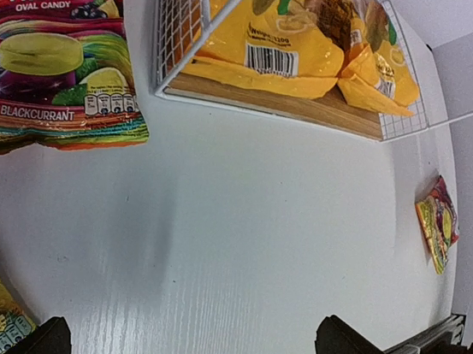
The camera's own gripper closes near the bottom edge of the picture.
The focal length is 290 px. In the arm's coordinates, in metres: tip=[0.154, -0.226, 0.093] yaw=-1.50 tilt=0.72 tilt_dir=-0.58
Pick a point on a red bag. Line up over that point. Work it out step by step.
Red bag: at (40, 64)
Going straight down, the gripper lands at: (123, 284)
Error right in the picture: about -0.062 m
Error up in the picture: about 0.130 m
Picture right, in the arm's axes = (cos(yaw), sin(yaw)) = (cos(-1.50), sin(-1.50)) = (0.071, -0.997)
Picture up, in the arm's axes = (-sin(yaw), cos(yaw)) = (0.997, 0.071)
Move = error right * picture right + error up * picture up = -0.062 * (0.071, -0.997) + 0.130 * (0.997, 0.071) = (0.125, 0.071) m
Goal = tip + move = (0.154, -0.226) + (0.125, 0.071) = (0.279, -0.155) m
Length of the move = sqrt(0.125^2 + 0.071^2) = 0.144 m
Lined up to begin with (within 0.02 m)? 0.144 >= 0.02, so no
